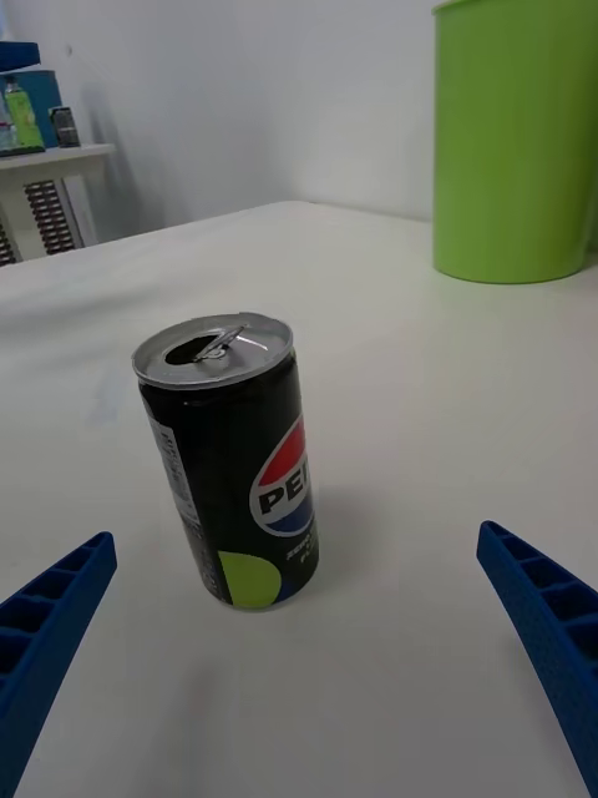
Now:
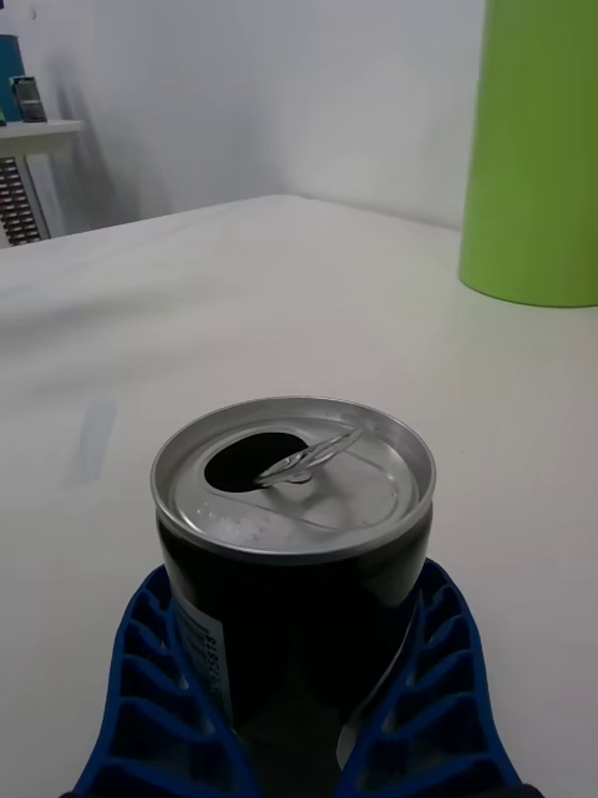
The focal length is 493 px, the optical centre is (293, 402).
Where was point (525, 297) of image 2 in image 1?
[482, 277]
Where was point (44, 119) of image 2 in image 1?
[78, 144]
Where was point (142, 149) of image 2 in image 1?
[166, 166]
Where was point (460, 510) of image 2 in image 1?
[384, 429]
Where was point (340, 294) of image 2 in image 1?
[324, 282]
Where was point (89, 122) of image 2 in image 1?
[118, 145]
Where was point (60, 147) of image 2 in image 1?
[92, 168]
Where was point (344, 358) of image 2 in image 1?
[317, 330]
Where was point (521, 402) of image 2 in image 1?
[455, 356]
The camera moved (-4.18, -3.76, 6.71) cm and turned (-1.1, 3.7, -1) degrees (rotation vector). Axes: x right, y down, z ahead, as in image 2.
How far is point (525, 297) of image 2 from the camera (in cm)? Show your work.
Same point in image 1: (482, 277)
Lens distortion: small
Corrected for the turn = (482, 277) rotated by (1.1, -3.7, 1) degrees = (449, 273)
Parallax in x = 449 − 525 = -76 px
Pixels from centre = 449 − 293 = 156 px
Depth = (focal length × move right − pixels from centre × move ahead) ÷ parallax = (493 × (-4.18) − 156 × 6.71) ÷ (-76) = (-2060.74 − 1046.76) ÷ (-76) = -3107.5 ÷ (-76) = 40.9 cm
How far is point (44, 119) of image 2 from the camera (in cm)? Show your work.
Same point in image 1: (78, 144)
Lens distortion: too large to triangulate
Depth ≈ 126.0 cm
